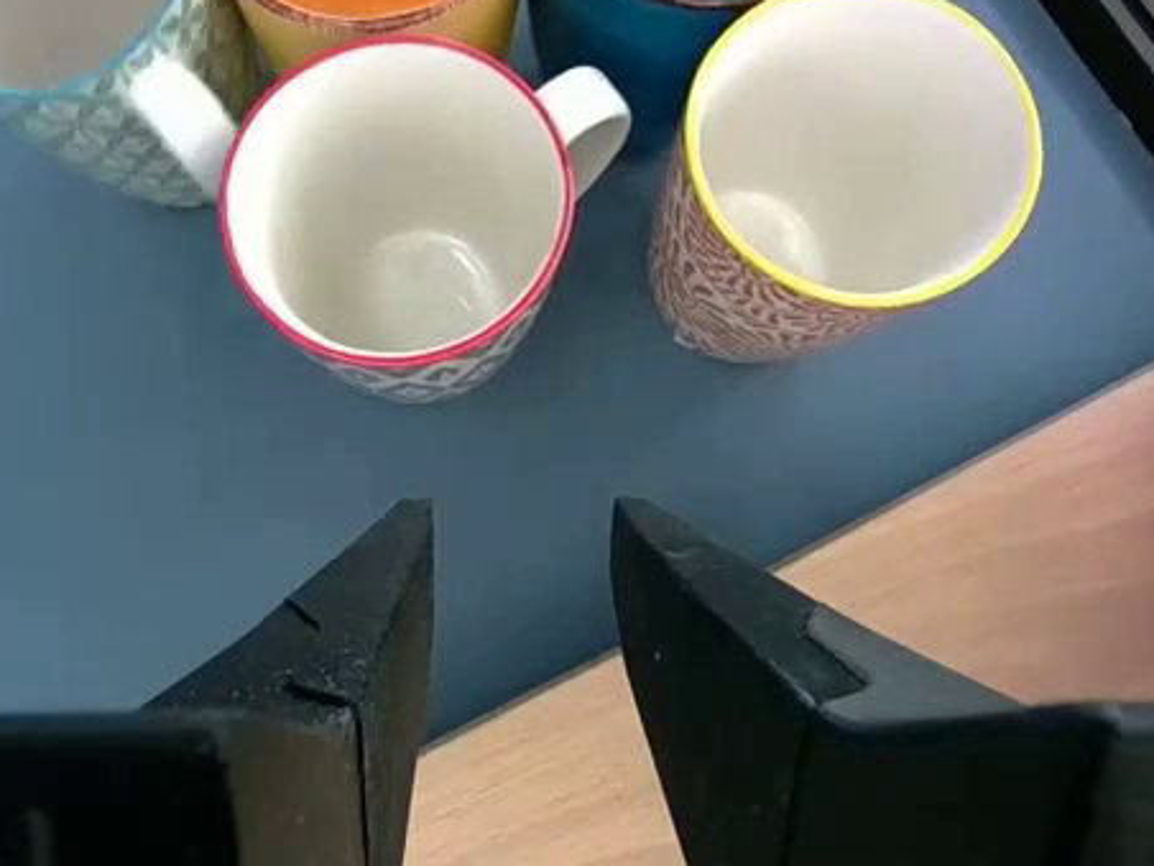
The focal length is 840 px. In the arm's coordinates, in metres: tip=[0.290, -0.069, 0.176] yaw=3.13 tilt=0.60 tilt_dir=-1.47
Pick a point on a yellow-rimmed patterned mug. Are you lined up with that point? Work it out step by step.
Yellow-rimmed patterned mug: pixel (851, 190)
Spot straight below the gripper: (538, 585)
Gap right in the image ≈ 0.100 m
Gap up in the image ≈ 0.120 m
Image right, in the arm's axes = (cos(yaw), sin(yaw)) = (cos(3.13), sin(3.13)) = (-1.000, 0.012)
Image up, in the arm's axes = (-sin(yaw), cos(yaw)) = (-0.012, -1.000)
Move = gap right × image right + gap up × image up = 0.100 × (-1.000, 0.012) + 0.120 × (-0.012, -1.000) = (-0.101, -0.119) m
Goal = tip + move = (0.290, -0.069) + (-0.101, -0.119) = (0.189, -0.188) m
Distance to move = √((-0.101)² + (-0.119)²) = 0.156 m
Lined up (within 0.02 m)? 0.156 ≥ 0.02, so no
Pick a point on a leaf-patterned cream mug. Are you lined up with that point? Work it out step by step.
Leaf-patterned cream mug: pixel (39, 24)
Spot straight below the gripper: (538, 585)
Gap right in the image ≈ -0.144 m
Gap up in the image ≈ 0.158 m
Image right, in the arm's axes = (cos(yaw), sin(yaw)) = (cos(3.13), sin(3.13)) = (-1.000, 0.012)
Image up, in the arm's axes = (-sin(yaw), cos(yaw)) = (-0.012, -1.000)
Move = gap right × image right + gap up × image up = -0.144 × (-1.000, 0.012) + 0.158 × (-0.012, -1.000) = (0.142, -0.160) m
Goal = tip + move = (0.290, -0.069) + (0.142, -0.160) = (0.432, -0.229) m
Distance to move = √(0.142² + (-0.160)²) = 0.214 m
Lined up (within 0.02 m)? 0.214 ≥ 0.02, so no
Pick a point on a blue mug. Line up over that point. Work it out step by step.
Blue mug: pixel (634, 6)
Spot straight below the gripper: (538, 585)
Gap right in the image ≈ 0.026 m
Gap up in the image ≈ 0.145 m
Image right, in the arm's axes = (cos(yaw), sin(yaw)) = (cos(3.13), sin(3.13)) = (-1.000, 0.012)
Image up, in the arm's axes = (-sin(yaw), cos(yaw)) = (-0.012, -1.000)
Move = gap right × image right + gap up × image up = 0.026 × (-1.000, 0.012) + 0.145 × (-0.012, -1.000) = (-0.028, -0.145) m
Goal = tip + move = (0.290, -0.069) + (-0.028, -0.145) = (0.262, -0.214) m
Distance to move = √((-0.028)² + (-0.145)²) = 0.148 m
Lined up already (within 0.02 m)? 0.148 ≥ 0.02, so no
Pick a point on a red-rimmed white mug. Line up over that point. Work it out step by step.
Red-rimmed white mug: pixel (412, 167)
Spot straight below the gripper: (538, 585)
Gap right in the image ≈ -0.036 m
Gap up in the image ≈ 0.123 m
Image right, in the arm's axes = (cos(yaw), sin(yaw)) = (cos(3.13), sin(3.13)) = (-1.000, 0.012)
Image up, in the arm's axes = (-sin(yaw), cos(yaw)) = (-0.012, -1.000)
Move = gap right × image right + gap up × image up = -0.036 × (-1.000, 0.012) + 0.123 × (-0.012, -1.000) = (0.035, -0.123) m
Goal = tip + move = (0.290, -0.069) + (0.035, -0.123) = (0.325, -0.192) m
Distance to move = √(0.035² + (-0.123)²) = 0.128 m
Lined up already (within 0.02 m)? 0.128 ≥ 0.02, so no
